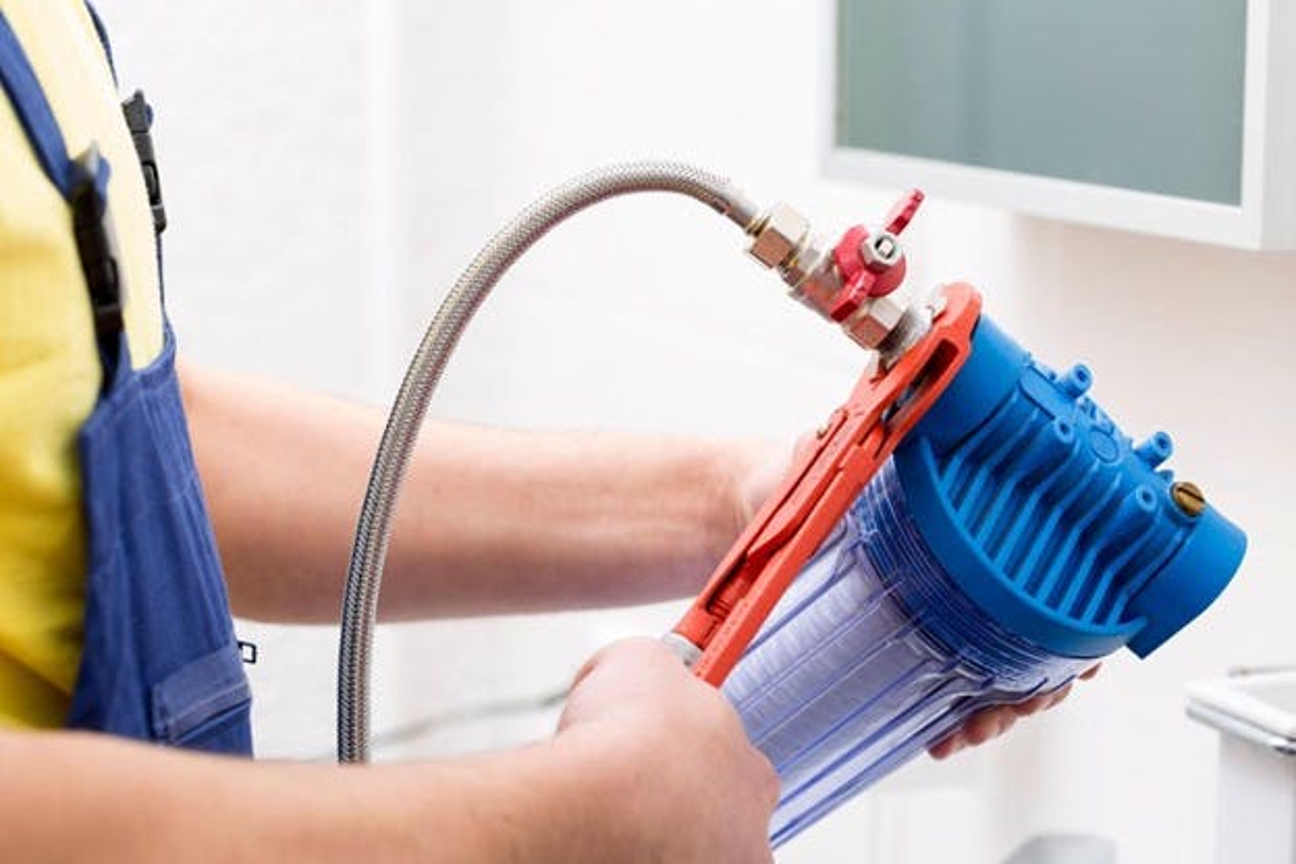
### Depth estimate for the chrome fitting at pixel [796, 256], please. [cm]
In this image, the depth of the chrome fitting at pixel [796, 256] is roughly 144 cm.

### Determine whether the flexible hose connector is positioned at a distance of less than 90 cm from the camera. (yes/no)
No.

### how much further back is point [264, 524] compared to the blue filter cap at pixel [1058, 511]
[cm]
The distance from the camera to point [264, 524] exceeds that to the blue filter cap at pixel [1058, 511] by 32 cm.

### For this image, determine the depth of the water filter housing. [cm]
In this image, the depth of the water filter housing is roughly 145 cm.

